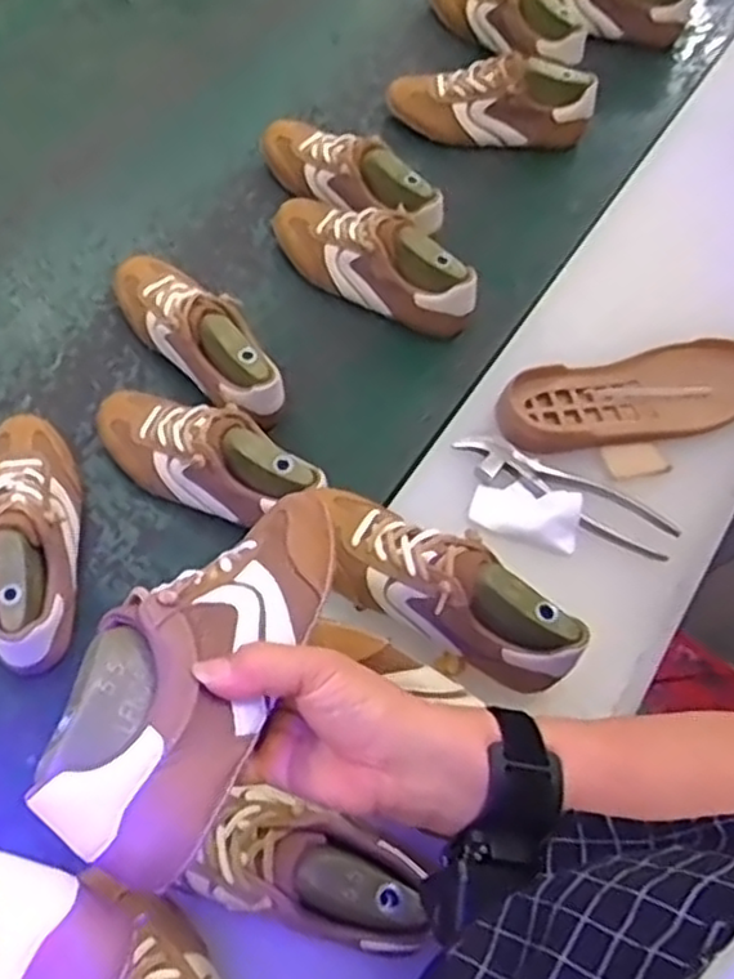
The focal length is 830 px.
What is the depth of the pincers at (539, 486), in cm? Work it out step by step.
Opposite edges: (456, 440), (676, 536)
Real size ≈ 20.4 cm
Size in pixels = √((676 − 456)² + (536 − 440)²) = 240 px
Depth = focal length × real size ÷ size in pixels = 830 × 20.4 ÷ 240 = 70.5 cm
